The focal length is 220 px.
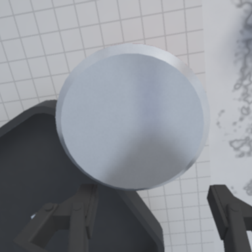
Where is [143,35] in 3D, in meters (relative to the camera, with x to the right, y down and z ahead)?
(0.015, -0.078, 0.191)

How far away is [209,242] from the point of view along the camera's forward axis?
0.26 m

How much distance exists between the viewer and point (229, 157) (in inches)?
8.81

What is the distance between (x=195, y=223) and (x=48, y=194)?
0.17 m

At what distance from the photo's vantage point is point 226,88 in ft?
0.66

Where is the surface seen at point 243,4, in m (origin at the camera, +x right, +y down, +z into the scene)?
(0.096, -0.100, 0.179)

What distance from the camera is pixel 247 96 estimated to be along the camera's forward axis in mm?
202

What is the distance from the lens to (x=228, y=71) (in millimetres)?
196

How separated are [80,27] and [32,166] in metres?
0.15

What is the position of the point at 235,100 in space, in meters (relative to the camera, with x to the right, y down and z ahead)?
(0.103, -0.024, 0.205)

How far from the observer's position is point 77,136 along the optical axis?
106 mm

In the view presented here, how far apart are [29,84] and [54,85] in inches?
0.94

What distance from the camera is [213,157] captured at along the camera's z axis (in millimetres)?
225

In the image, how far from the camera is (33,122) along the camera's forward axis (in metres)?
0.22

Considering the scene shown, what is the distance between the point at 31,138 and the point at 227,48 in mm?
204

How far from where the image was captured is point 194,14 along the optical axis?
182 mm

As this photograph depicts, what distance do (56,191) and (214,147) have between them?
17.6 cm
